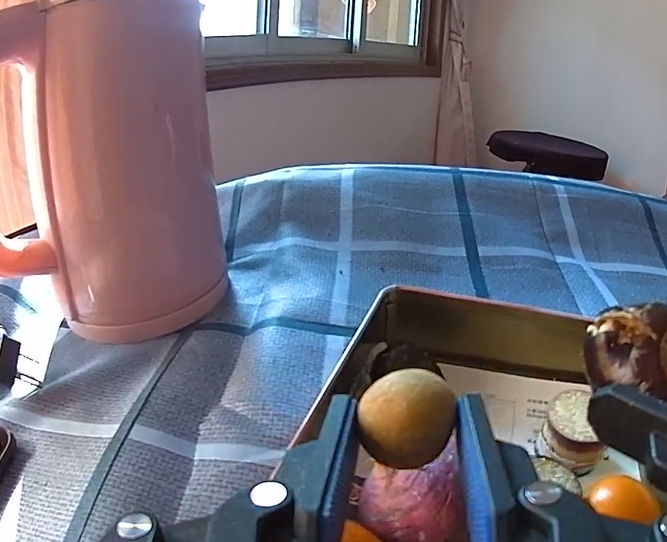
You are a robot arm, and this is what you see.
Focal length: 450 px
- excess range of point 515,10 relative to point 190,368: 184.9 centimetres
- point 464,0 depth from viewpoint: 202.2 centimetres
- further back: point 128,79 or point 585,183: point 585,183
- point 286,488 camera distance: 8.0 centimetres
